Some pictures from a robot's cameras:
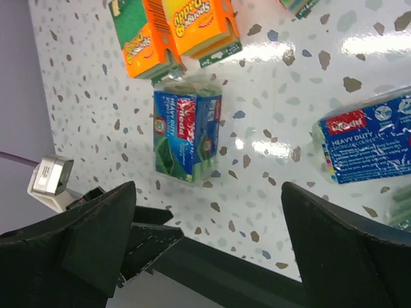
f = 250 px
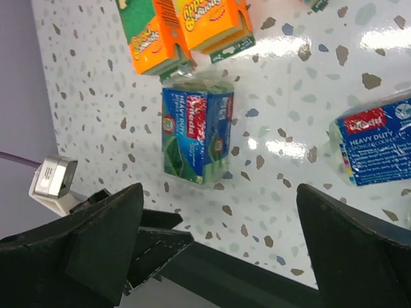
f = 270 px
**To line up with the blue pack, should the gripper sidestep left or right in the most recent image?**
right

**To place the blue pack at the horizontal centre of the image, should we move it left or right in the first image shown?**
left

